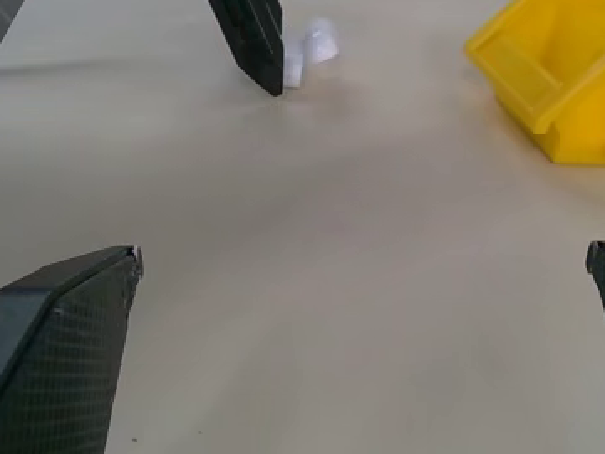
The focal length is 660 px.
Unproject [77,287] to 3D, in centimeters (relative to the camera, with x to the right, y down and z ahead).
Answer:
(-2.7, 0.7, 8.1)

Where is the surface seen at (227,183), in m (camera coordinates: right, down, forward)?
(-0.036, -0.021, 0.322)

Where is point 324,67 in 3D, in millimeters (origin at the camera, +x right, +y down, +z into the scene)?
(15, -111, 461)

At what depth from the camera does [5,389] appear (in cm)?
6.3

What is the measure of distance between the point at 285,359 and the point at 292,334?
0.043 ft

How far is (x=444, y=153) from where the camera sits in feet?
1.235

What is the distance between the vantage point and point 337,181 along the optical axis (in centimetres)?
33.5

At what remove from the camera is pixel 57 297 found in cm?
7.6

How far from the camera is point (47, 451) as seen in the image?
70mm

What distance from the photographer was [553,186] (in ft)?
1.168

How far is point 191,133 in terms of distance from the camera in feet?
1.191

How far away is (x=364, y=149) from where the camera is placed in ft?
1.203

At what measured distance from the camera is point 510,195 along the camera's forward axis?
34.4 cm
